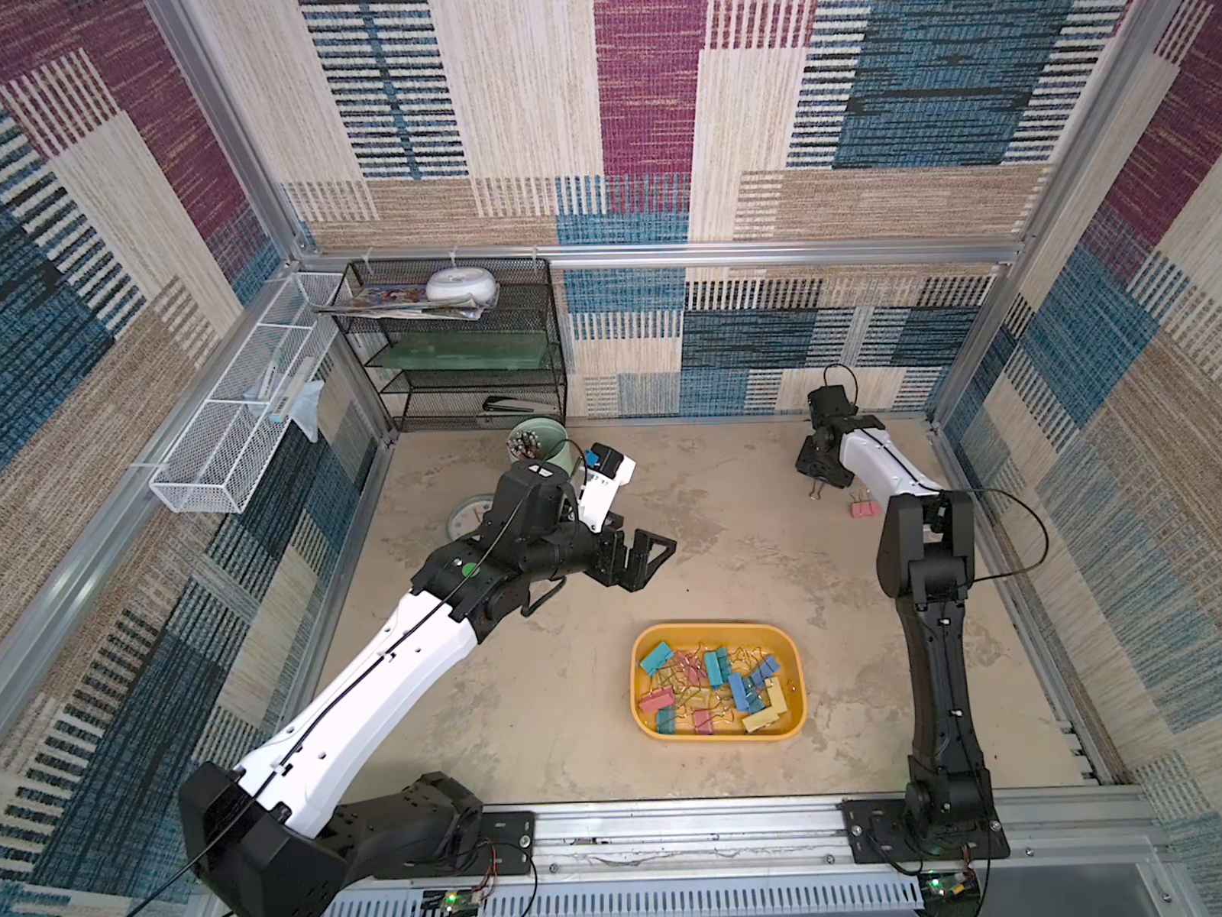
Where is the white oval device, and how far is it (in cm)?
(454, 285), 90.5 cm
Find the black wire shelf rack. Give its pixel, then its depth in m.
(447, 345), 1.002 m
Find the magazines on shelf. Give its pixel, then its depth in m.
(369, 299), 0.927 m
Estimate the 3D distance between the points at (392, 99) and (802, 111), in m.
0.561
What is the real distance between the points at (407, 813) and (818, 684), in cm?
58.8
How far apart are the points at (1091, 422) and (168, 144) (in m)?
1.287
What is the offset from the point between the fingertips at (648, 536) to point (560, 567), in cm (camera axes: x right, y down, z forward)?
-9.2, 1.9, -11.8
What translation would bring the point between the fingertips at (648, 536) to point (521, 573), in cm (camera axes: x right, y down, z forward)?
-12.0, 1.5, -18.1
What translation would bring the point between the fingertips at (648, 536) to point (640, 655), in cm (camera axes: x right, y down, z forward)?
-1.0, 19.3, 14.8
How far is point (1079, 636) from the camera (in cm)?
88.6
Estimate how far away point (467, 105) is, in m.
0.791
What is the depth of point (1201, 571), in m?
0.690
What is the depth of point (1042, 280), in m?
0.947
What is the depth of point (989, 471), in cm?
110.4
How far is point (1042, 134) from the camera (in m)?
0.842
